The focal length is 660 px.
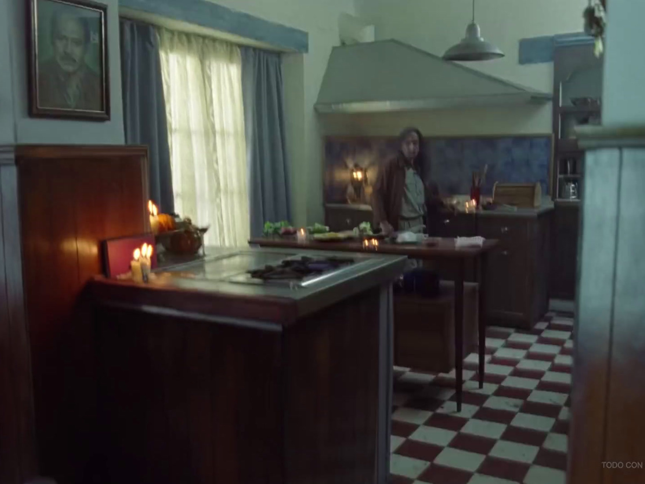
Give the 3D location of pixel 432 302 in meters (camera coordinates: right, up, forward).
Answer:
(0.59, -0.32, 3.56)

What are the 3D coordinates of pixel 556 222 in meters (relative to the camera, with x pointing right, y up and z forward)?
(1.96, 0.16, 5.68)

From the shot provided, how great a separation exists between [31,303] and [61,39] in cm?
88

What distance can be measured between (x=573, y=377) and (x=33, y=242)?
62.8 inches

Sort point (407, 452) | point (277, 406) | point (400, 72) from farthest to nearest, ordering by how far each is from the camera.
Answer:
point (400, 72)
point (407, 452)
point (277, 406)

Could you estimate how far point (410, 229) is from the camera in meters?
4.85

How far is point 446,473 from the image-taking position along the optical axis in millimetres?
2854

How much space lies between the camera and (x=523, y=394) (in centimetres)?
381

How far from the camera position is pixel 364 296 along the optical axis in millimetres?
2441

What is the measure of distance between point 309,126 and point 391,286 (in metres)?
3.28

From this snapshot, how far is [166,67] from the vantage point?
427cm

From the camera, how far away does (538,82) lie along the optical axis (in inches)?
230

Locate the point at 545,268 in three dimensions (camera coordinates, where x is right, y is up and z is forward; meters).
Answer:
(1.80, -0.21, 5.45)

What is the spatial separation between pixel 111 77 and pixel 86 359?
1.02m

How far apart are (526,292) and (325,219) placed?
1860mm

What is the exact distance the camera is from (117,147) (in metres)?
2.33

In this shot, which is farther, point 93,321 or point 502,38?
point 502,38

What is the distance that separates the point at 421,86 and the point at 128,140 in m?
2.64

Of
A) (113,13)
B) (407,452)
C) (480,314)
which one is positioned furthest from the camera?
(480,314)

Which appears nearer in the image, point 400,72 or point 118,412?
point 118,412

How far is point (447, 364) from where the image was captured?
142 inches

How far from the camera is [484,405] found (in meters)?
3.64

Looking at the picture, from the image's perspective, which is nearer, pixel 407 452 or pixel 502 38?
pixel 407 452
